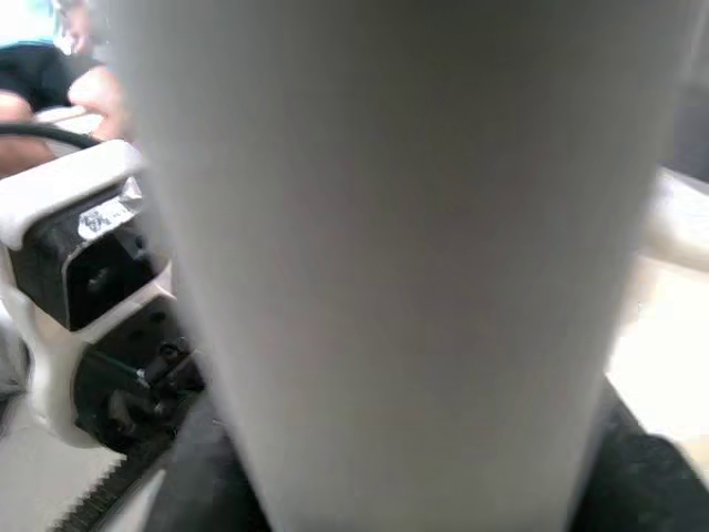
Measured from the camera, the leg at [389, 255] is 0.04 m away.
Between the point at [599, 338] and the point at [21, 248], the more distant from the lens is the point at [21, 248].
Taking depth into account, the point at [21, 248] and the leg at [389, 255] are 0.11 m apart.
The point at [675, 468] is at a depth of 0.06 m.
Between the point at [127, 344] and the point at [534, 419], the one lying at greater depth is the point at [127, 344].
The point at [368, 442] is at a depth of 0.05 m.
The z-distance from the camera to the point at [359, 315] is 0.05 m.
